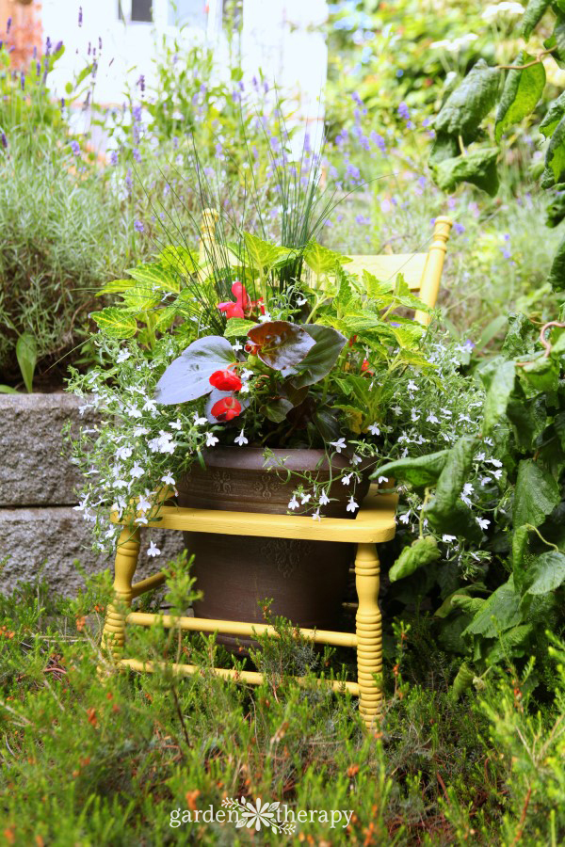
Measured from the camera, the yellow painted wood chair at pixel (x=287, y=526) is 5 ft away.
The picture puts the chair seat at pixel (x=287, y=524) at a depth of 5 ft.
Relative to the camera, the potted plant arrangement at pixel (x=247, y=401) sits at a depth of 5 ft.
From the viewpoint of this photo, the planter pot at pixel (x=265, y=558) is 6 ft away.
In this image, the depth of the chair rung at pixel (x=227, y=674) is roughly 5 ft.
